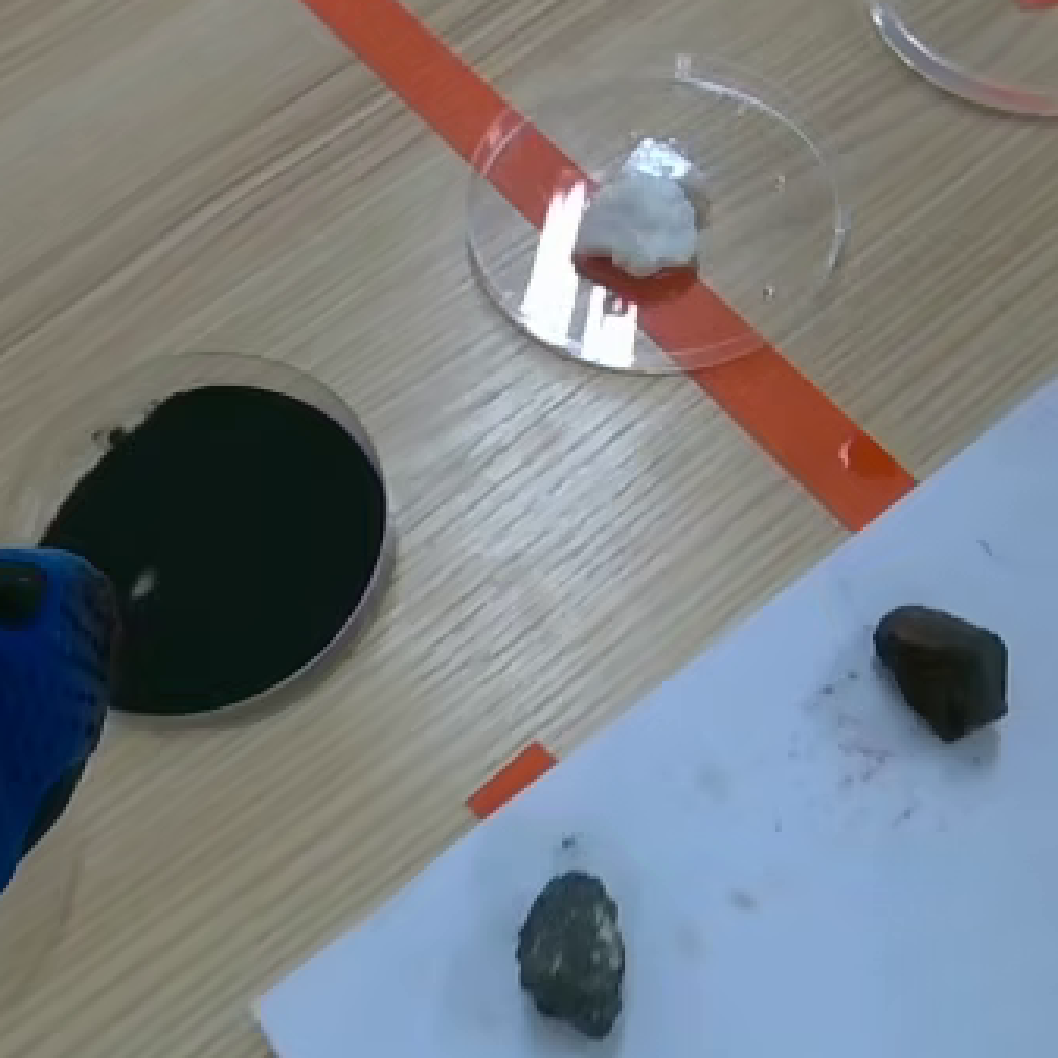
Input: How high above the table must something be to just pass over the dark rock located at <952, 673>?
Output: 0.020 meters
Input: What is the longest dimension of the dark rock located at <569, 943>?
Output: 0.027 meters
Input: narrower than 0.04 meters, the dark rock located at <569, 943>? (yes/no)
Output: yes
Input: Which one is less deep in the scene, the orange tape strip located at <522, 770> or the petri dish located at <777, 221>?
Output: the orange tape strip
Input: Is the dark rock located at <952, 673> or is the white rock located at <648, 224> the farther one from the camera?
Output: the white rock
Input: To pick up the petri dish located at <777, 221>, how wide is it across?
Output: 0.093 meters
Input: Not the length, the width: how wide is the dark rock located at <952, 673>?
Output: 0.021 meters
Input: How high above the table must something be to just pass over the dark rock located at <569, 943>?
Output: 0.019 meters
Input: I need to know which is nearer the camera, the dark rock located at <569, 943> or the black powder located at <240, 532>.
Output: the dark rock
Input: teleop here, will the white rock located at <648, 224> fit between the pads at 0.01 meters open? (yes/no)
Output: no
